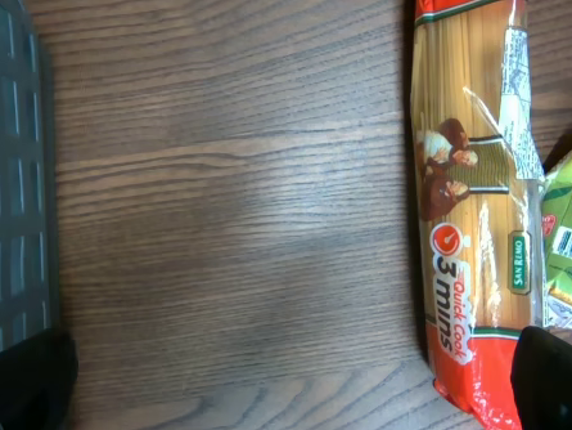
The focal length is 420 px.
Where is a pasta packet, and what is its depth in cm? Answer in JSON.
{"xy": [478, 164], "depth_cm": 22.3}
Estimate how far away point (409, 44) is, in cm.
27.0
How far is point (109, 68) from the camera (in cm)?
26.1
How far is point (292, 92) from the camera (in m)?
0.27
